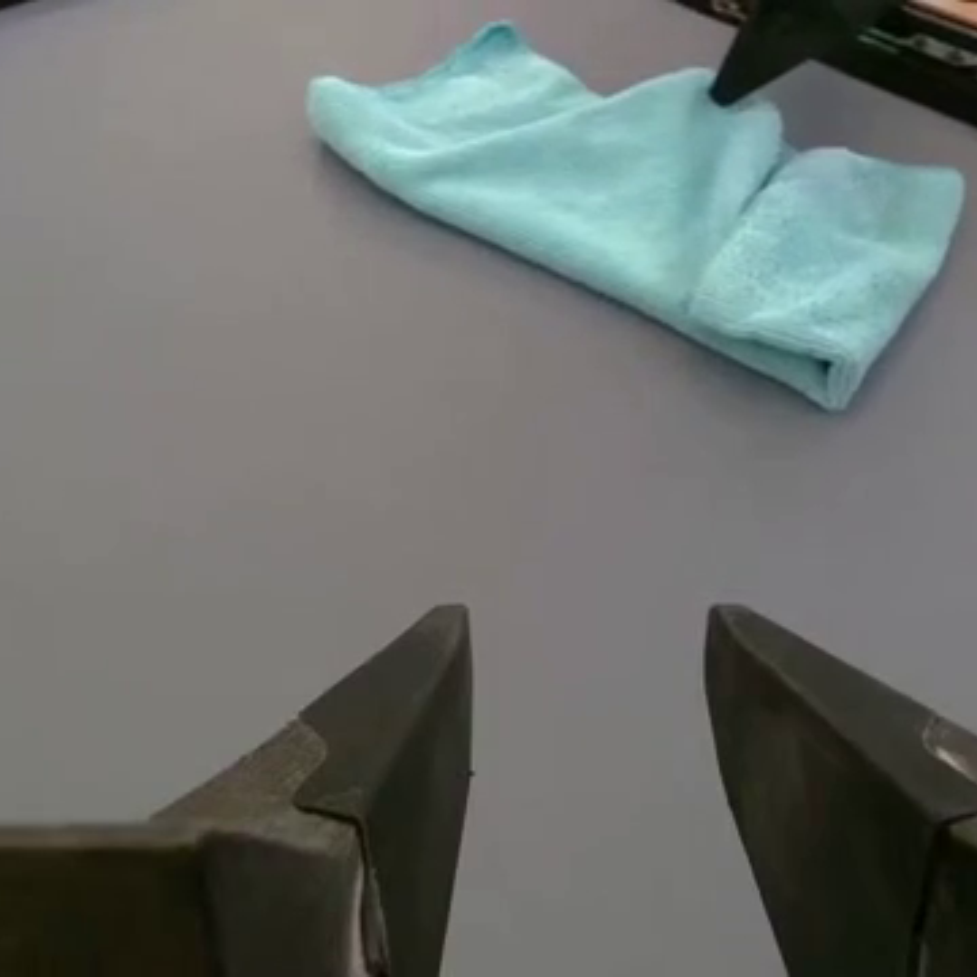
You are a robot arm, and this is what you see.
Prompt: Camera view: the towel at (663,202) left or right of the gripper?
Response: I'd say right.

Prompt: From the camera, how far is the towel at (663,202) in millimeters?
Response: Looks like 407 mm.

